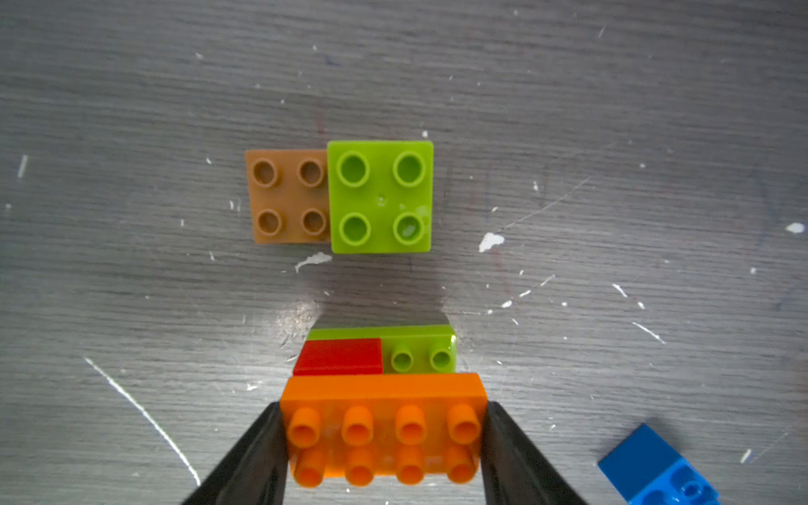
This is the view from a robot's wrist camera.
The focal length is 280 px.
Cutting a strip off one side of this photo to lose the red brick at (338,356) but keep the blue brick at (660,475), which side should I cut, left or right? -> left
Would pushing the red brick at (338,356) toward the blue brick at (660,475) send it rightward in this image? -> yes
